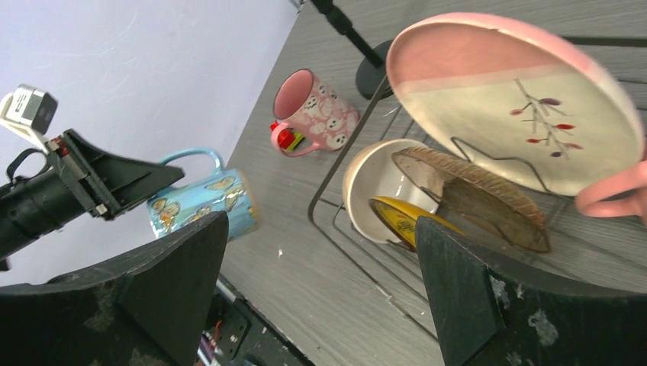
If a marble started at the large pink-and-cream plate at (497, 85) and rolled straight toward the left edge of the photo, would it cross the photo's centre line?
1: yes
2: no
1
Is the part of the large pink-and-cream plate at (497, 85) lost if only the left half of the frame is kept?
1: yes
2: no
1
